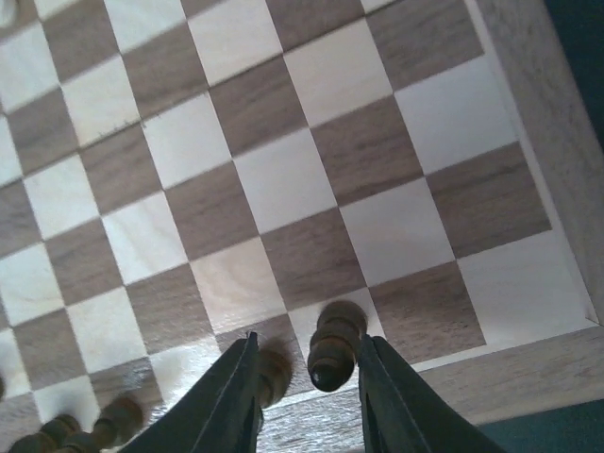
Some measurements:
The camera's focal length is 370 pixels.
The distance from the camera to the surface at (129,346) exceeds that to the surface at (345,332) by 3.3cm.
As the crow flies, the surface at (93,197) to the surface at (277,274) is 8.3cm.
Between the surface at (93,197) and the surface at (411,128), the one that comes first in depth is the surface at (411,128).
